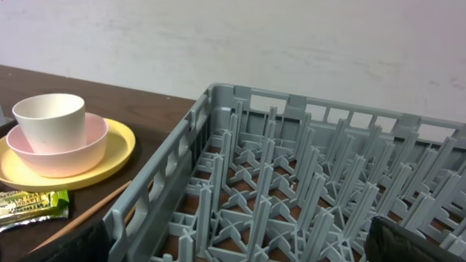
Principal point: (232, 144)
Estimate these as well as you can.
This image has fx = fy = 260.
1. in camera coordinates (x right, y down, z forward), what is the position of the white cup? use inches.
(-8.3, -0.9, 11.8)
